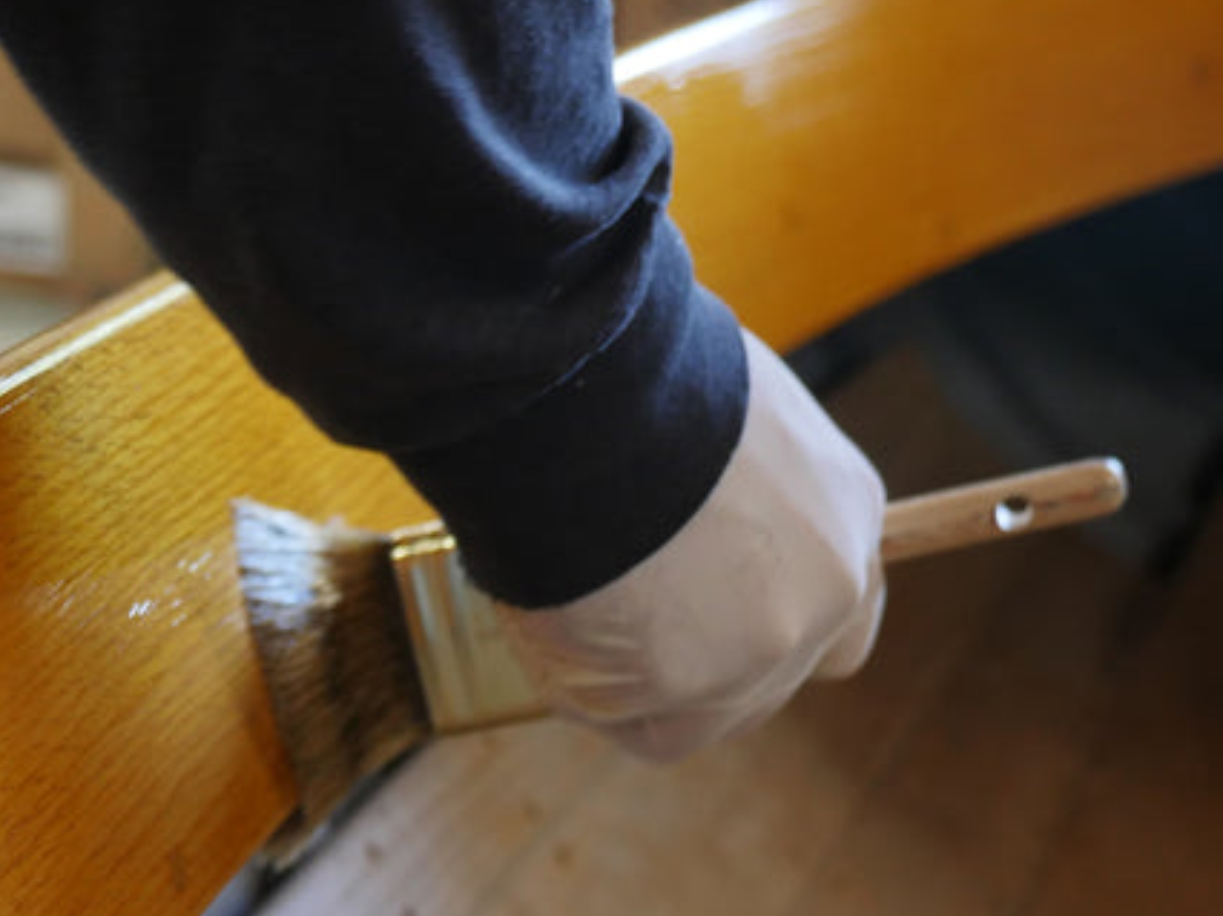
From one end to the other, the paintbrush @ column 452, row 650 is roughly 25.0 cm.
In the real world, the longest dimension of the brush bristles @ column 328, row 653 is about 7.8 cm.
The paintbrush @ column 452, row 650 measures 5.7 cm across.
The straight-line distance between the brush bristles @ column 328, row 653 and the paintbrush @ column 452, row 650 is 3.7 cm.
